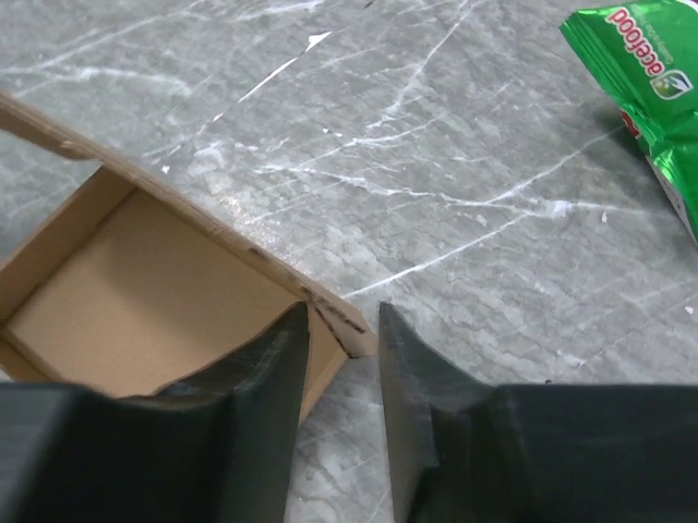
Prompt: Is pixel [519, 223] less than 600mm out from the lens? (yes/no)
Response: Yes

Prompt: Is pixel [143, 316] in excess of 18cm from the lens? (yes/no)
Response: Yes

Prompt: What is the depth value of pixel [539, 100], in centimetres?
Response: 32.5cm

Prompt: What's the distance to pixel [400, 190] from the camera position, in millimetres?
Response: 303mm

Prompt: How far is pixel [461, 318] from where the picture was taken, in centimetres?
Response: 27.2cm

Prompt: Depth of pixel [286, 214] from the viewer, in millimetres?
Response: 299mm

